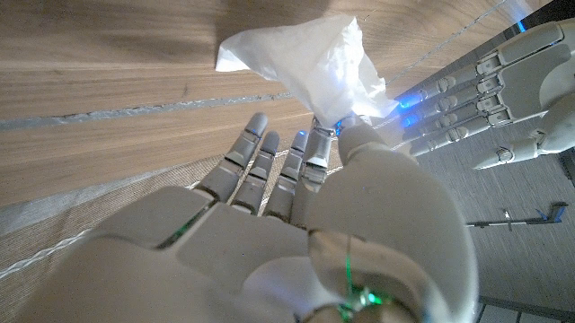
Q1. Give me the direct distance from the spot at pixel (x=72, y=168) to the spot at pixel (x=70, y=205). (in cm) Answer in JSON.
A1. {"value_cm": 13.1}

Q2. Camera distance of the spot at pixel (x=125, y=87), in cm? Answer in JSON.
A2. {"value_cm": 19.9}

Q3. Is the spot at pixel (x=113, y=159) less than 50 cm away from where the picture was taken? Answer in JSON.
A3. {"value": true}

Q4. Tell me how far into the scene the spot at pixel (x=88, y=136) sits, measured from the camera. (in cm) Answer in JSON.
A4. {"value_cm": 24.6}

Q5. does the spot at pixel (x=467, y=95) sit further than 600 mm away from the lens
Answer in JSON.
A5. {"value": false}

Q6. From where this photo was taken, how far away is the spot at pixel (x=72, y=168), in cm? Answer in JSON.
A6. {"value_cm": 29.8}

